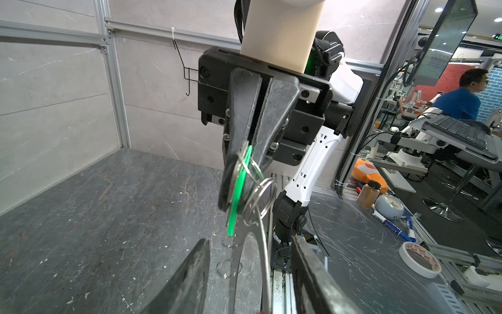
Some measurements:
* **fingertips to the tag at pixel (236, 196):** 1.4 inches
